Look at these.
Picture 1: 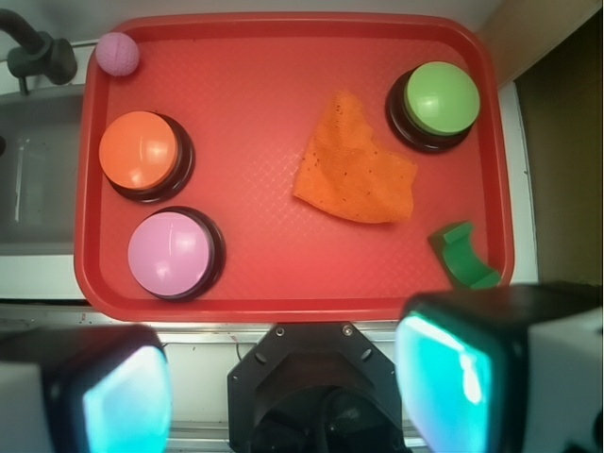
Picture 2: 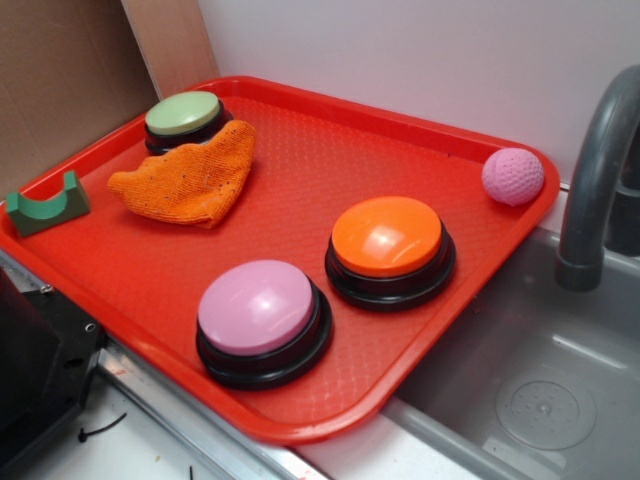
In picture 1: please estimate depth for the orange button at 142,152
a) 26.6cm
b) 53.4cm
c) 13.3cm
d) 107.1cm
a
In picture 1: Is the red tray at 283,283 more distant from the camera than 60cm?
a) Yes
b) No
b
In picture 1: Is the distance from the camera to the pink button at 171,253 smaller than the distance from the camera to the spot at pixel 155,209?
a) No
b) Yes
b
